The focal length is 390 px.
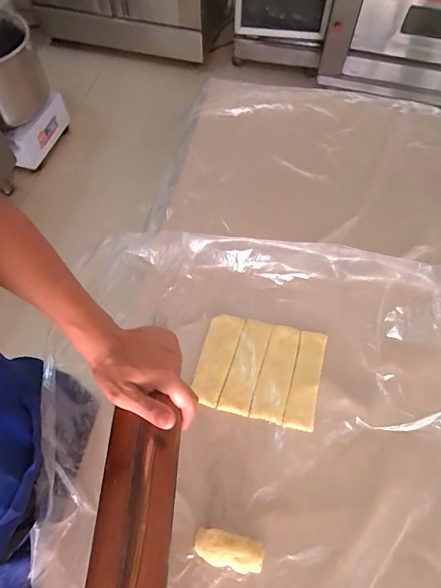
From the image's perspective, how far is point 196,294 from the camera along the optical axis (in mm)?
698

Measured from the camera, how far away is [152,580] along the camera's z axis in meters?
0.357

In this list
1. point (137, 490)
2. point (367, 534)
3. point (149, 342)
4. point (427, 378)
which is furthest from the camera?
point (427, 378)

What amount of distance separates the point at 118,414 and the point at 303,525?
318 millimetres

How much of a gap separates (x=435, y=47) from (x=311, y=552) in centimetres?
222.5

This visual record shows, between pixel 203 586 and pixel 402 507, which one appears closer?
pixel 203 586

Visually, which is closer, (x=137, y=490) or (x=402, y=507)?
(x=137, y=490)

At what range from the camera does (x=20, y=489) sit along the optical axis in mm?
385

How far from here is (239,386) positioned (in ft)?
2.030

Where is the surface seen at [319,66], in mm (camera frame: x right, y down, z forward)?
(563, -1289, 2255)

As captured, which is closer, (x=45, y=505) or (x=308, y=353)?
(x=45, y=505)

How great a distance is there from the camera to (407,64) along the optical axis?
1899 millimetres

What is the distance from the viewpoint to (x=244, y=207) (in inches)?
31.80

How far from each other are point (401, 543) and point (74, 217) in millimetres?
1995

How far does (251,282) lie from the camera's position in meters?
0.694

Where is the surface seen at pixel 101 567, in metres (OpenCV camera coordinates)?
(-0.114, 0.262, 0.360)

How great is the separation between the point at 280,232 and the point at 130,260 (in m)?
0.311

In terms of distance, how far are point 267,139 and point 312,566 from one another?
0.823 metres

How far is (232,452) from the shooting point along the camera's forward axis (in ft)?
1.874

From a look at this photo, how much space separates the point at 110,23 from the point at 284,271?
7.910 ft

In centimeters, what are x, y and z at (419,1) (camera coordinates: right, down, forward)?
(83.4, -122.1, 166.6)

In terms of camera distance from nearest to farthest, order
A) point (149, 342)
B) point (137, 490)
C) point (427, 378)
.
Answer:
1. point (137, 490)
2. point (149, 342)
3. point (427, 378)

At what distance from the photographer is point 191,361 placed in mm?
640
